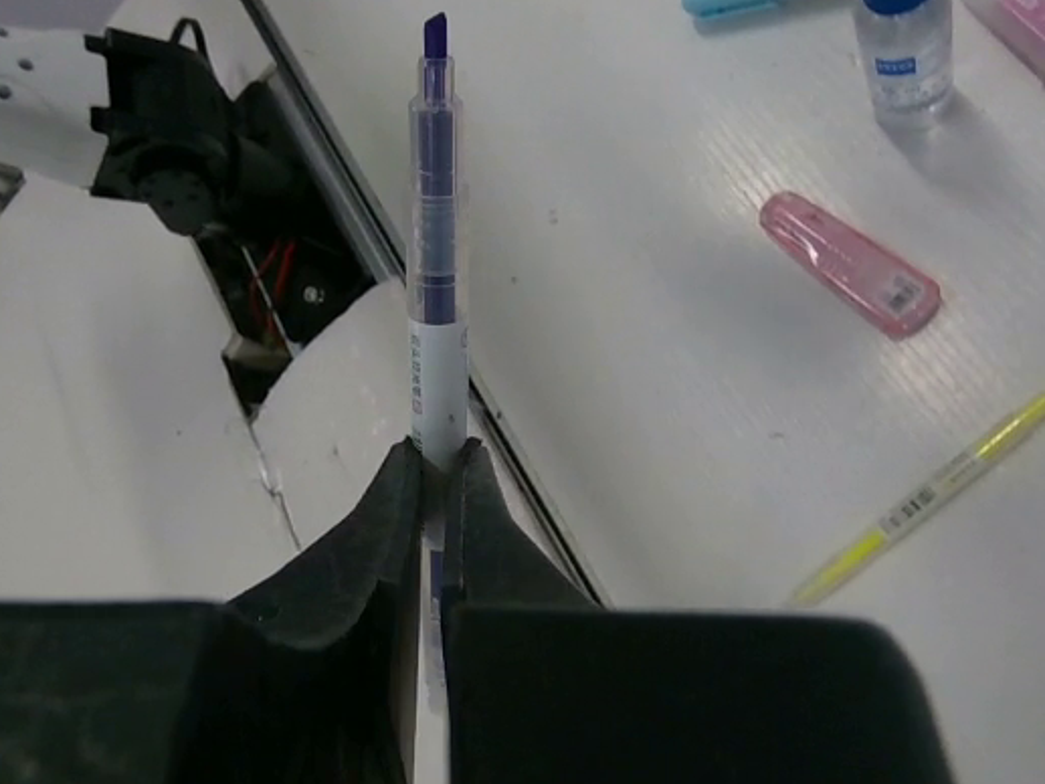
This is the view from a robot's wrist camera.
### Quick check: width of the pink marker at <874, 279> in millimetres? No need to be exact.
Just about 25mm.

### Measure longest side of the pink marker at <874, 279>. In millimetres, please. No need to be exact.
Best guess, 85mm.

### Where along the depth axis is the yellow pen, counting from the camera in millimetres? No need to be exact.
Maybe 307mm.

